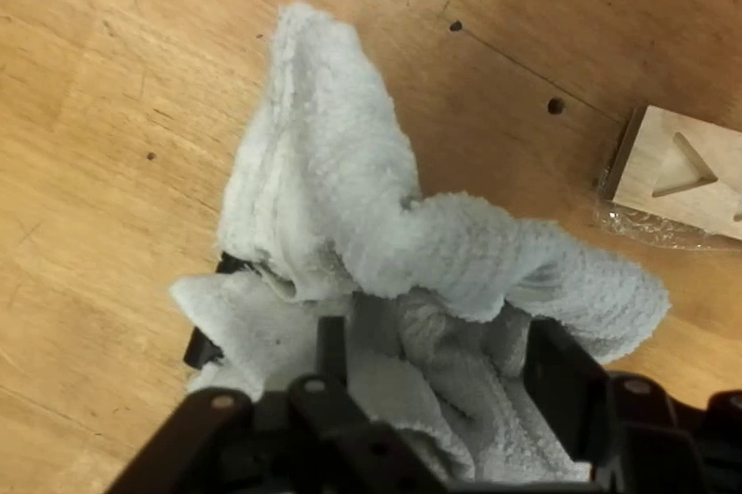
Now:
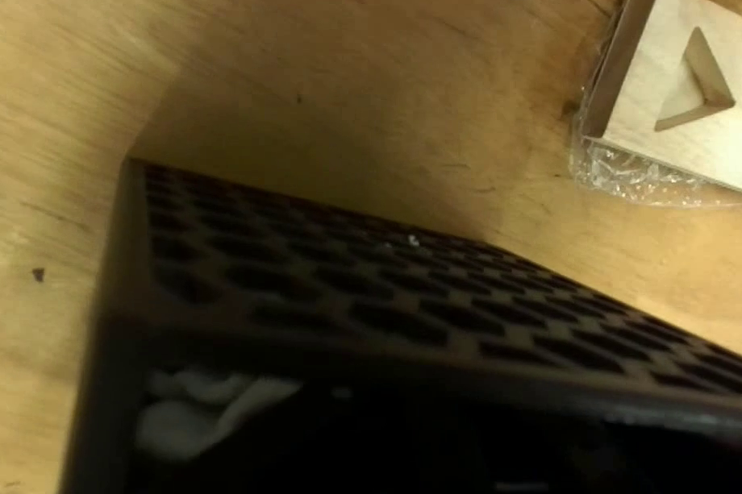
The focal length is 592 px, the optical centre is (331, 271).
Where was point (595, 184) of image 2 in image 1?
[619, 232]
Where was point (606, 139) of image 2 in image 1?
[616, 202]
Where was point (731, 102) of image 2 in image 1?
[715, 179]
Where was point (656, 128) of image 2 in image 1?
[654, 195]
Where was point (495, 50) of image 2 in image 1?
[541, 148]
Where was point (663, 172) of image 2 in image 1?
[675, 225]
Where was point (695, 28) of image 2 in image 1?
[676, 133]
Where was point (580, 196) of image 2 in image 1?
[610, 240]
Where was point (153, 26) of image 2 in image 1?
hidden
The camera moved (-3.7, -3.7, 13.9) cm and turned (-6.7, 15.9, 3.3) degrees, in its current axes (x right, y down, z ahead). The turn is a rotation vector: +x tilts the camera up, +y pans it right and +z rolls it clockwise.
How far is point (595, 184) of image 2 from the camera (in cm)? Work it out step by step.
Same point in image 1: (619, 232)
Lens distortion: small
Without the rotation = (619, 232) rotated by (6.7, -15.9, -3.3) degrees = (434, 157)
Disparity in x = 434 − 595 = -161 px
Pixels from centre = 434 − 331 = 103 px
Depth = (focal length × move right − pixels from centre × move ahead) / disparity = (592 × (-3.7) − 103 × 13.9) / (-161) = (-2190.4 − 1431.7) / (-161) = -3622.1 / (-161) = 22.5 cm
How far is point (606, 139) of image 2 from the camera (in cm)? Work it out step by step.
Same point in image 1: (616, 202)
Lens distortion: small
Without the rotation = (616, 202) rotated by (6.7, -15.9, -3.3) degrees = (431, 128)
Disparity in x = 431 − 606 = -175 px
Pixels from centre = 431 − 331 = 100 px
Depth = (focal length × move right − pixels from centre × move ahead) / disparity = (592 × (-3.7) − 100 × 13.9) / (-175) = (-2190.4 − 1390) / (-175) = -3580.4 / (-175) = 20.5 cm
